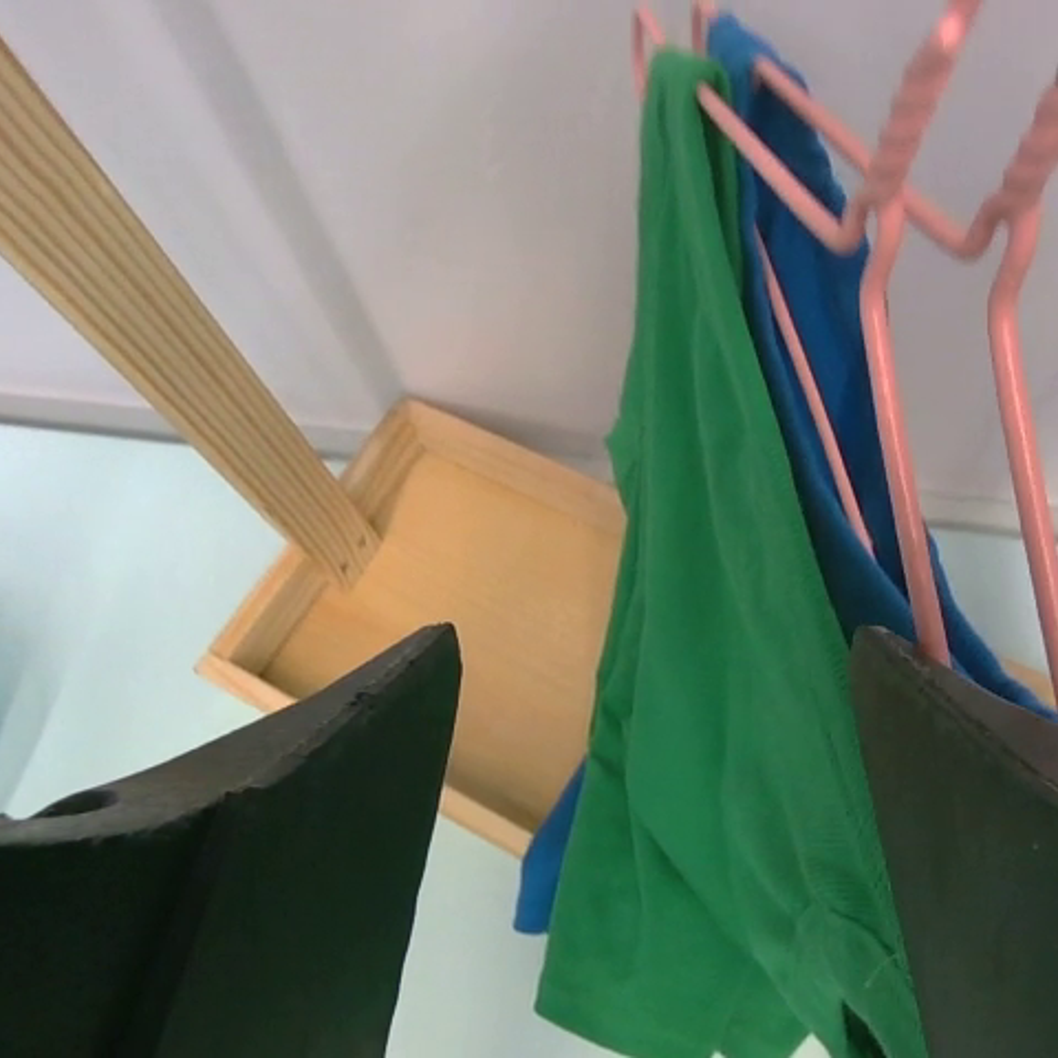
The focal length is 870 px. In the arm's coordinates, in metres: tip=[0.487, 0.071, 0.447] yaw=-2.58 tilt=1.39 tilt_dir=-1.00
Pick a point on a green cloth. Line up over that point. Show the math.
Green cloth: at (671, 953)
Spot straight below the gripper: (678, 873)
Offset right in the image ≈ -0.005 m
Offset up in the image ≈ -0.036 m
Image right, in the arm's axes = (cos(yaw), sin(yaw)) = (cos(-2.58), sin(-2.58)) = (-0.846, -0.533)
Image up, in the arm's axes = (-sin(yaw), cos(yaw)) = (0.533, -0.846)
Move = offset right × image right + offset up × image up = -0.005 × (-0.846, -0.533) + (-0.036) × (0.533, -0.846) = (-0.015, 0.033) m
New position = tip + move = (0.487, 0.071) + (-0.015, 0.033) = (0.472, 0.104) m
Length of the move = √((-0.015)² + 0.033²) = 0.036 m
Lined up before moving (within 0.02 m)? 0.036 ≥ 0.02, so no
